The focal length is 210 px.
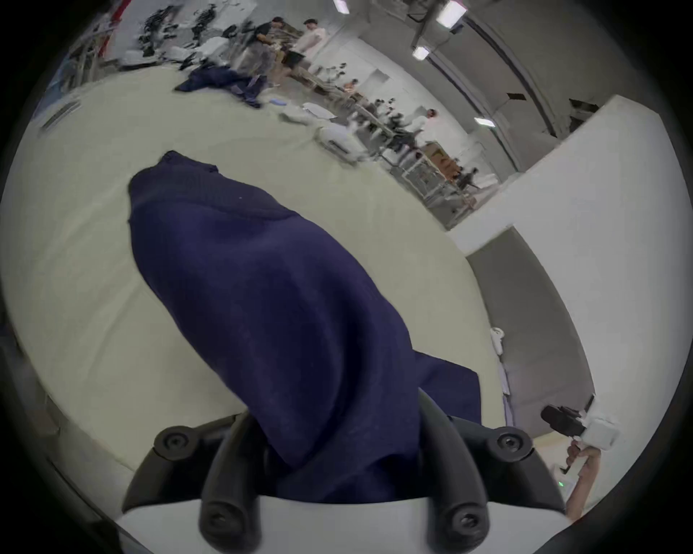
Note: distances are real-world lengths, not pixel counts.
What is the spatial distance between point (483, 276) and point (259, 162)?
3.805 feet

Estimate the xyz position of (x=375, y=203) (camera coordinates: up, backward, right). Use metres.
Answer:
(0.239, -0.633, 0.094)

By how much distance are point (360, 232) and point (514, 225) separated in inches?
46.89

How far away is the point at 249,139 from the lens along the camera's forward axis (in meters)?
0.405

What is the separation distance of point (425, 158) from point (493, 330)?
4.067 m

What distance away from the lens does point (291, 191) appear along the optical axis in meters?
0.391

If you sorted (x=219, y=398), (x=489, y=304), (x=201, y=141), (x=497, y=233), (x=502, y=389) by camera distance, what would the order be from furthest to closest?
(x=497, y=233) > (x=489, y=304) > (x=502, y=389) > (x=201, y=141) > (x=219, y=398)

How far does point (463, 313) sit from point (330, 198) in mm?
563

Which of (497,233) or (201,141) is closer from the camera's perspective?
(201,141)

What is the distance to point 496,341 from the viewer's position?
2.304ft

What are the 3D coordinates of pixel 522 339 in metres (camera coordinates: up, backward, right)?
(-0.263, -0.633, 0.745)

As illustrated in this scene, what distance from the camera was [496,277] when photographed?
35.62 inches

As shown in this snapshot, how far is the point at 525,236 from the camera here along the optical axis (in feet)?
2.929

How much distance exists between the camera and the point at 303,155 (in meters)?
0.525

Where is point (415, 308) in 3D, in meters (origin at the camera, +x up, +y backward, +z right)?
(-0.070, -0.440, 0.155)

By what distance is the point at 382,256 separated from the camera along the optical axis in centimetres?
47.2

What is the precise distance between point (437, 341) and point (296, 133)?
78.5 cm

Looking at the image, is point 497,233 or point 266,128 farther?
point 497,233

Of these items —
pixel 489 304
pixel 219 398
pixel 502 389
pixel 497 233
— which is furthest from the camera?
pixel 497 233

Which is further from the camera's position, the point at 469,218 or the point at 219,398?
the point at 469,218

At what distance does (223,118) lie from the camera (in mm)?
391

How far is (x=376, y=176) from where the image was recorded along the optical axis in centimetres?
86.6

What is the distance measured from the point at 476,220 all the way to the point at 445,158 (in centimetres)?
308.1
